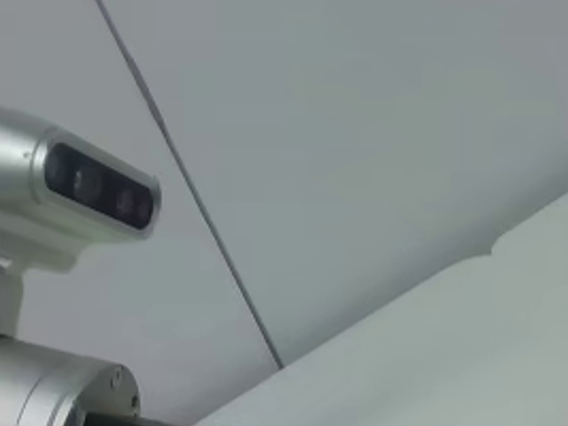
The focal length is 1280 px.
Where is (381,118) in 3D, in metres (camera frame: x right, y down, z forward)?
(0.069, -0.066, 0.901)

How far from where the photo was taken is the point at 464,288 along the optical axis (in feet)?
2.799

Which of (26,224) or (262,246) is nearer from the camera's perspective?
(26,224)

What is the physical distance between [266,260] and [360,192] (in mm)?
83

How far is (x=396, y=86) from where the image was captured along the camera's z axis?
35.52 inches

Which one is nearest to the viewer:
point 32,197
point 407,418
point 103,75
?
point 32,197

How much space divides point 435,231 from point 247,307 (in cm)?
15.1

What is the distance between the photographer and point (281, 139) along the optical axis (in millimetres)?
875

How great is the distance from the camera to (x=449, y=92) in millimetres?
918

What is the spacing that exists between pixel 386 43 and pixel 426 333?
0.212m

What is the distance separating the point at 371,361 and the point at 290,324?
9.9 centimetres

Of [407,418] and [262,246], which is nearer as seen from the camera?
[407,418]

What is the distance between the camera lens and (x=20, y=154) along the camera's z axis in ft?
1.401

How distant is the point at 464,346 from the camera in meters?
0.765

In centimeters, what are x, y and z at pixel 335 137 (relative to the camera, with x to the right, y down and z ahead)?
(3.5, -5.2, 88.9)

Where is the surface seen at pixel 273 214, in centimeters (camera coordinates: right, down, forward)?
(-0.7, 0.1, 88.0)

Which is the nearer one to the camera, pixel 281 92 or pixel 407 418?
pixel 407 418

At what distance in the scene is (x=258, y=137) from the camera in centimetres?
86.8

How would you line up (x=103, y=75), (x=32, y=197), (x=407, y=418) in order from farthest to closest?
(x=103, y=75), (x=407, y=418), (x=32, y=197)

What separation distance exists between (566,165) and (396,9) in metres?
0.184

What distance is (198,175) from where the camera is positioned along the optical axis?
85.7 centimetres

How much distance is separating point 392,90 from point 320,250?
0.404ft

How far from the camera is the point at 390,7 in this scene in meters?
0.892
